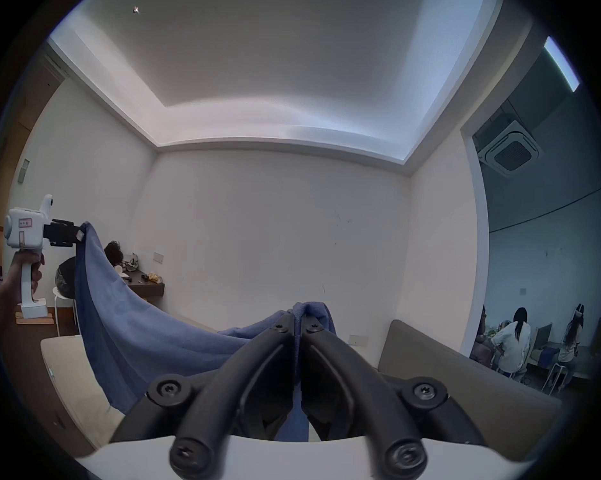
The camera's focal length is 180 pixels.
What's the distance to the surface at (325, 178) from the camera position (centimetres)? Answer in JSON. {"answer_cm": 162.8}
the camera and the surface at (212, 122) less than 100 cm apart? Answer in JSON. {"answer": false}
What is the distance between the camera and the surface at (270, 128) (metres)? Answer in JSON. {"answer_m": 1.695}
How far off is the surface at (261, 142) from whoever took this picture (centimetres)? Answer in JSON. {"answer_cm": 160.5}
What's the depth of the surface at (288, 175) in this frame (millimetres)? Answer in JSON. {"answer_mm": 1658}
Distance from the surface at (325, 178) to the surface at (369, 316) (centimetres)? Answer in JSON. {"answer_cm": 129.4}
